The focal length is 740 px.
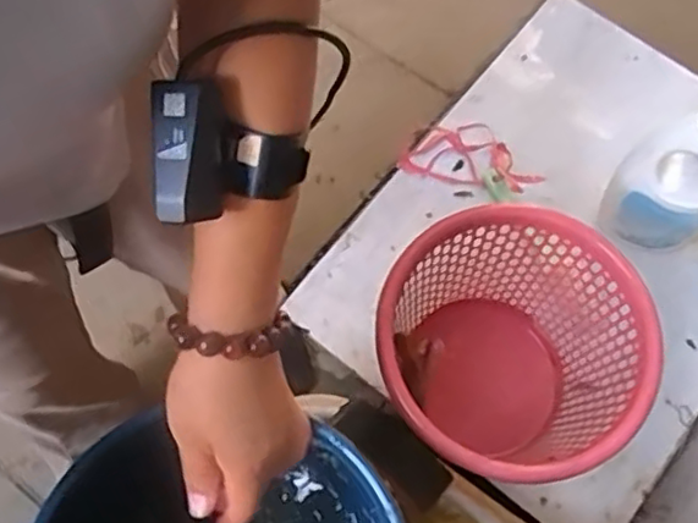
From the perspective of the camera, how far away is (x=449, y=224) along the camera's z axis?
680mm

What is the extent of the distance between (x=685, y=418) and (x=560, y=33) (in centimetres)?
53.5

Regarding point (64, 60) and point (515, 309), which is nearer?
point (64, 60)

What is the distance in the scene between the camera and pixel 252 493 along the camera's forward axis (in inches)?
18.10

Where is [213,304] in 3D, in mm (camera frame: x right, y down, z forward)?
(-77, 25, 423)

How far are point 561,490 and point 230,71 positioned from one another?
0.623 meters

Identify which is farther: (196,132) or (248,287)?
(248,287)

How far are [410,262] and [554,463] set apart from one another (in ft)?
0.690

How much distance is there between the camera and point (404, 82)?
1.466 meters

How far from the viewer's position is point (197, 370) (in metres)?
0.429

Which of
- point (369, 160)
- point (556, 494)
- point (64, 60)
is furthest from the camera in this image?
point (369, 160)

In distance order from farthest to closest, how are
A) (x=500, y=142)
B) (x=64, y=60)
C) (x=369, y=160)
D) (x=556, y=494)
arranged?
(x=369, y=160)
(x=500, y=142)
(x=556, y=494)
(x=64, y=60)

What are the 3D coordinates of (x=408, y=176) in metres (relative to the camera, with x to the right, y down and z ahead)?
(0.076, -0.107, 0.935)

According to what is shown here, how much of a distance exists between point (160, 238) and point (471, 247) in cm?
29.6

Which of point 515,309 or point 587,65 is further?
point 587,65

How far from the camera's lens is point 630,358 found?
0.670 meters

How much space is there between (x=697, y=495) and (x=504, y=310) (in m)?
0.281

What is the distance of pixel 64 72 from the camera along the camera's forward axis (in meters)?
0.318

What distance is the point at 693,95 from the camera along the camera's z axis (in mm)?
943

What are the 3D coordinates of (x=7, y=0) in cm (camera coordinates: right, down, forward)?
(-11.7, -8.9, 25.4)

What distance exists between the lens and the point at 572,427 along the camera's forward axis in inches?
29.09

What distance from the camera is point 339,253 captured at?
0.902 m

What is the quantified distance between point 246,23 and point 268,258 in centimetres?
12.9
